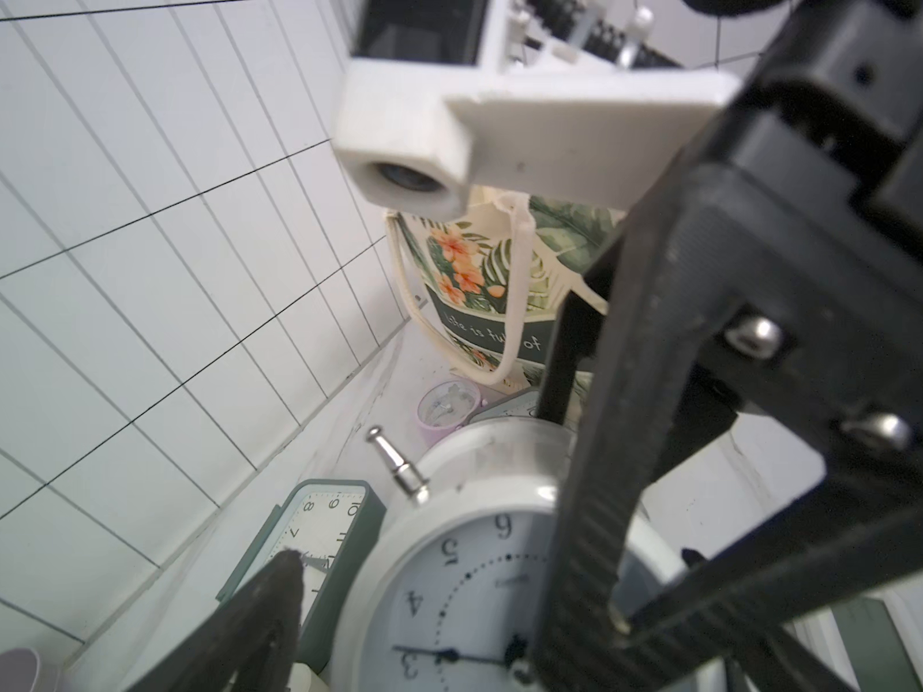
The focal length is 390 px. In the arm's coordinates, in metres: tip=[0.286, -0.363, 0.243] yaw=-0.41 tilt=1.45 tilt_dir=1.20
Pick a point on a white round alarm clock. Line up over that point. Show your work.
White round alarm clock: at (438, 616)
Where the gripper would land: (479, 567)
Gap right in the picture ≈ -0.010 m
Gap up in the picture ≈ -0.009 m
Picture right, in the arm's axes = (cos(yaw), sin(yaw)) = (cos(-0.41), sin(-0.41)) = (0.917, -0.399)
Picture up, in the arm's axes = (-sin(yaw), cos(yaw)) = (0.399, 0.917)
Move = gap right * picture right + gap up * picture up = -0.010 * (0.917, -0.399) + (-0.009) * (0.399, 0.917) = (-0.013, -0.004) m
New position = tip + move = (0.286, -0.363) + (-0.013, -0.004) = (0.273, -0.367) m
Length of the move = sqrt((-0.013)^2 + (-0.004)^2) = 0.014 m
Lined up before the move (within 0.02 m)? 0.014 < 0.02, so yes
